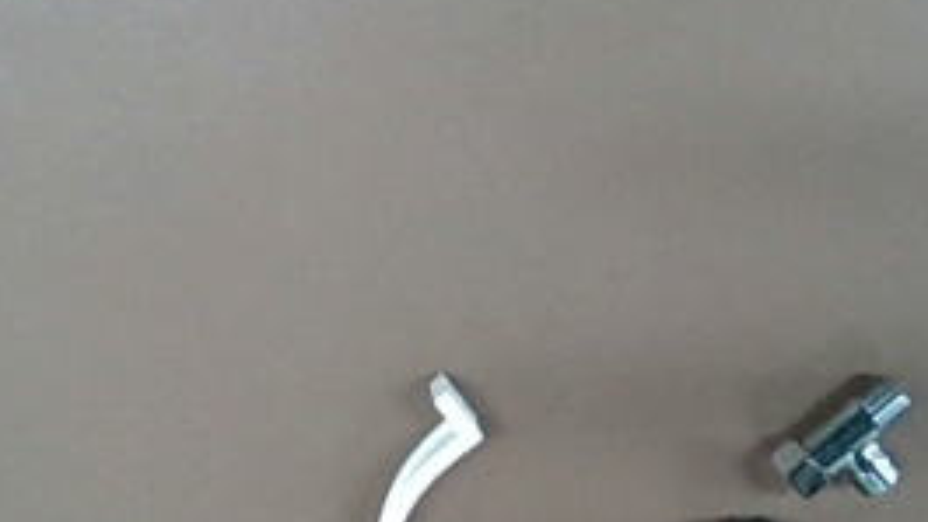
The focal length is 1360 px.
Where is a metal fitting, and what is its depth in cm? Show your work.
Position in the image: (838, 446)
Opposite edges: (804, 494), (909, 402)
Size in the image = √((909 - 804)² + (494 - 402)²) = 140 px
Physical size ≈ 5.6 cm
Distance from the camera = focal length · physical size / size in the image = 1360 · 5.6 / 140 = 54.4 cm
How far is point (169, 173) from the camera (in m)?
0.550
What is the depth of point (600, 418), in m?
0.571
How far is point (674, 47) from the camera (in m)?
0.533
